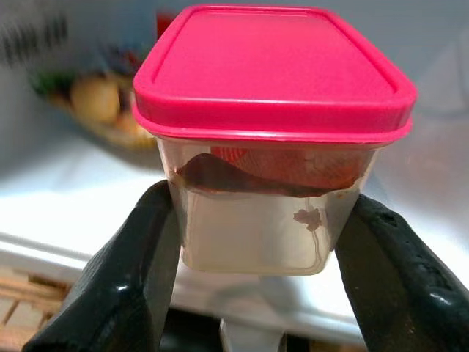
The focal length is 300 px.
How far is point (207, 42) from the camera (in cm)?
9.0
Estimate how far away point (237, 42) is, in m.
0.09
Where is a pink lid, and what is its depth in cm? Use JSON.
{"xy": [231, 72], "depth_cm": 7.0}
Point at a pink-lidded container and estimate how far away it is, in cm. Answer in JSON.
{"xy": [271, 105], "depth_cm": 5.9}
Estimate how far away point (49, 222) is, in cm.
15.8
